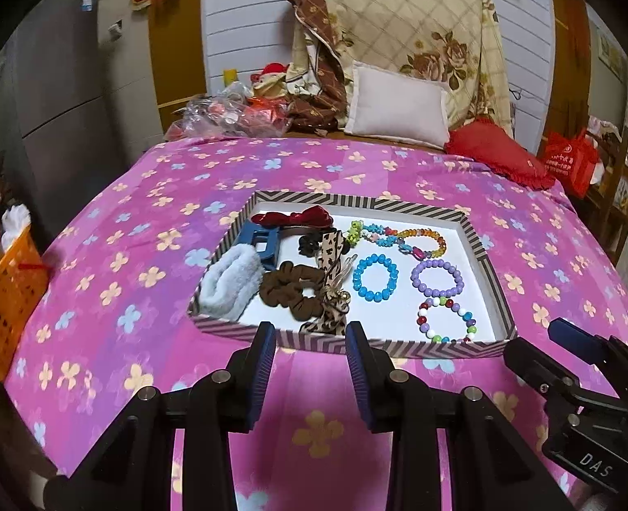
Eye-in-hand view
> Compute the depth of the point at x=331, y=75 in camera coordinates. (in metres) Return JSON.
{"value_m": 0.781}
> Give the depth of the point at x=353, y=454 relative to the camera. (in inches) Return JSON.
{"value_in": 6.0}
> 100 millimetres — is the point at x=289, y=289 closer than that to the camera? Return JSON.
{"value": false}
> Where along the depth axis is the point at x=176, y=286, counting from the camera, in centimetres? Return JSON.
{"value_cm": 27.9}
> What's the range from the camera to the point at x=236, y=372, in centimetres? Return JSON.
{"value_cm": 7.7}
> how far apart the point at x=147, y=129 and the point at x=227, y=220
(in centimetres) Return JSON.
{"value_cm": 136.5}
